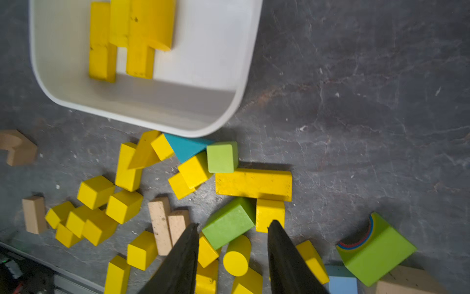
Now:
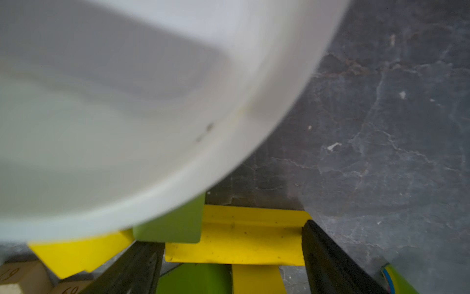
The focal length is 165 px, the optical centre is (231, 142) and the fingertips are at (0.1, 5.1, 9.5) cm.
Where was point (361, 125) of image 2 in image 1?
[316, 114]
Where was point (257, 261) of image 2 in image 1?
[267, 196]
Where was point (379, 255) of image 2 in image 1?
[363, 203]
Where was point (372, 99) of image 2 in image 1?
[319, 100]
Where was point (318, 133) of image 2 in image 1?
[292, 122]
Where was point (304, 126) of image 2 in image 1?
[284, 119]
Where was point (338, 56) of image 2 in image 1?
[293, 84]
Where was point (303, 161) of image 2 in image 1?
[287, 137]
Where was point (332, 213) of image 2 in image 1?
[313, 169]
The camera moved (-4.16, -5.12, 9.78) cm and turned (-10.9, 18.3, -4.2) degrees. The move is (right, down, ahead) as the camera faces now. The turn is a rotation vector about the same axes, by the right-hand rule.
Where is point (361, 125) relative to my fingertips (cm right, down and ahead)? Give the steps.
Same point in image 1: (316, 114)
Lens distortion: small
With the camera's turn undone = (316, 114) rotated by (10.9, -18.3, 4.2) degrees = (262, 89)
Disparity in x = 262 - 361 = -99 px
Pixels from centre = 262 - 231 = 31 px
Depth = (focal length · move right - pixels from centre · move ahead) / disparity = (165 · (-4.16) - 31 · 9.78) / (-99) = (-686.4 - 303.18) / (-99) = -989.58 / (-99) = 10.0 cm
Right of the camera = (x - centre x) · depth / focal length = (361 - 231) · 10.0 / 165 = 7.9 cm
Down from the camera = (y - centre y) · depth / focal length = (125 - 142) · 10.0 / 165 = -1.0 cm
From the fingertips = (right, down, depth) - fingertips = (7.9, -1.0, 10.0) - (0.1, 5.1, 9.5) = (7.8, -6.1, 0.5) cm
Would the fingertips close on that exact spot? no
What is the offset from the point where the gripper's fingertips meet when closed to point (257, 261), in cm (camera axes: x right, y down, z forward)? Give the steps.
Same point in image 1: (267, 196)
Lens distortion: small
With the camera's turn undone = (267, 196) rotated by (10.9, -18.3, 4.2) degrees = (210, 163)
Disparity in y = 163 - 261 = -98 px
Pixels from centre = 163 - 142 = 21 px
Depth = (focal length · move down - pixels from centre · move ahead) / disparity = (165 · (-5.12) - 21 · 9.78) / (-98) = (-844.8 - 205.38) / (-98) = -1050.18 / (-98) = 10.7 cm
Right of the camera ≈ 1.7 cm
Down from the camera ≈ 7.2 cm
From the fingertips = (right, down, depth) - fingertips = (1.7, 7.2, 10.7) - (0.1, 5.1, 9.5) = (1.6, 2.1, 1.2) cm
Would the fingertips close on that exact spot? no
